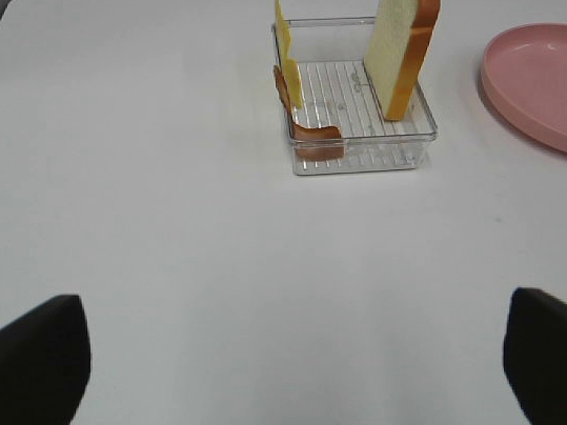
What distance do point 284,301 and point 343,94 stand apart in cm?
25.9

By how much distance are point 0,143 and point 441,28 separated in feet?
1.679

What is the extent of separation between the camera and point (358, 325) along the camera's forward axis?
1.272 feet

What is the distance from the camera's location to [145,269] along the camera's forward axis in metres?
0.414

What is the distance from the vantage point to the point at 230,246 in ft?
1.407

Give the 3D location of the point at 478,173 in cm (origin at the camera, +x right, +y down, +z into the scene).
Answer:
(18.5, -3.8, 48.9)

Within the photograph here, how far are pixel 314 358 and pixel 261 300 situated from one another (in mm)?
59

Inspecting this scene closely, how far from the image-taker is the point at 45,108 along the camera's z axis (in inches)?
20.71

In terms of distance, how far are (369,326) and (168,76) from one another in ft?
1.144

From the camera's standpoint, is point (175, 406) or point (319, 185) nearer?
point (175, 406)

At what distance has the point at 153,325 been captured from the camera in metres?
0.385

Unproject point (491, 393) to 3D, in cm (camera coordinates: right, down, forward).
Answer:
(14.2, 12.4, 35.9)

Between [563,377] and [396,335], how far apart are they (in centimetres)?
29.1

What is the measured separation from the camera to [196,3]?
2.155ft

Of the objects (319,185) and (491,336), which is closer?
(491,336)

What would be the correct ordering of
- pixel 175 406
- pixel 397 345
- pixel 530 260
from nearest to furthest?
pixel 175 406 → pixel 397 345 → pixel 530 260

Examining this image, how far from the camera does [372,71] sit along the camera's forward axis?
557 mm

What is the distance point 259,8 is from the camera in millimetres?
655

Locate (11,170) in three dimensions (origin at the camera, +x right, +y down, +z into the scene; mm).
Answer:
(-244, -38, 475)

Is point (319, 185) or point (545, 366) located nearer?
point (545, 366)

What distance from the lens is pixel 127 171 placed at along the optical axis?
478 millimetres

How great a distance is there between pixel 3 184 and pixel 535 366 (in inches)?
18.36

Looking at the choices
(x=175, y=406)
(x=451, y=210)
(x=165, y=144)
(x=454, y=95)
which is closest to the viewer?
(x=175, y=406)
